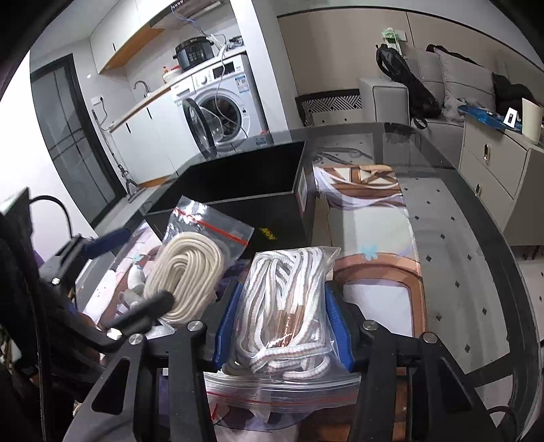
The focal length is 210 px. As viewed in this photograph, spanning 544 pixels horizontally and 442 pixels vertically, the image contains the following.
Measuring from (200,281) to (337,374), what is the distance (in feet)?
0.39

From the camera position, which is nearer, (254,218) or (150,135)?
(254,218)

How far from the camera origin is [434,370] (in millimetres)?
45

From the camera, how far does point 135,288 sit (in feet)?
0.57

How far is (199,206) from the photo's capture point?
16.8cm

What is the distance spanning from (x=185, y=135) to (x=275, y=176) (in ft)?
5.22

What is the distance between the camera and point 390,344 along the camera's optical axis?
0.06 metres

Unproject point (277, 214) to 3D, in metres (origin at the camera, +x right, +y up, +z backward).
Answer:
(-0.004, 0.016, -0.164)

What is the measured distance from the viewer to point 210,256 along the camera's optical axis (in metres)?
0.16

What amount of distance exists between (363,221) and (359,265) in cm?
5.9

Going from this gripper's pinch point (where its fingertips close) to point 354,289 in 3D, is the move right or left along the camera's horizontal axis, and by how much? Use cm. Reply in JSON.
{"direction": "right", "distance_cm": 5.8}

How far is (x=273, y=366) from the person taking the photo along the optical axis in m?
0.08

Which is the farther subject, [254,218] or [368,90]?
[368,90]

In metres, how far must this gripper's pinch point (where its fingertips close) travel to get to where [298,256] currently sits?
0.03

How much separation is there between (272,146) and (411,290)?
220mm

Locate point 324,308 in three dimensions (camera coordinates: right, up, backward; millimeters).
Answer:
(21, -37, -99)

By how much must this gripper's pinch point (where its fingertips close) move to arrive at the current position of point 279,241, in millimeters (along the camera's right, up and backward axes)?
(-3, 31, -52)

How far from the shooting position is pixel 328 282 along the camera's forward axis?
0.11 m

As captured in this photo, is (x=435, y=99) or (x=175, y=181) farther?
(x=435, y=99)

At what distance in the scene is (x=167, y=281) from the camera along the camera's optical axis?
0.15 m

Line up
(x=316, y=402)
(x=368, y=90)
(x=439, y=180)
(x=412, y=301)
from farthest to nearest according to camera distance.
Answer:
1. (x=368, y=90)
2. (x=439, y=180)
3. (x=412, y=301)
4. (x=316, y=402)

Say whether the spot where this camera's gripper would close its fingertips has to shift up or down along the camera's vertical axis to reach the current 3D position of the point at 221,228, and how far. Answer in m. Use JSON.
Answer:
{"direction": "up", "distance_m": 0.042}

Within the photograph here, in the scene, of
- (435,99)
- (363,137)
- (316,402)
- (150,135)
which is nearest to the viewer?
(316,402)

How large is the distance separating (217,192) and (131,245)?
198 millimetres

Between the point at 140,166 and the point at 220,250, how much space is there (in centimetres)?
234.2

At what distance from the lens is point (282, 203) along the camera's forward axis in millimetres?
156

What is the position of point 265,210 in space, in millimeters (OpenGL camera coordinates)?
(-13, 20, -163)
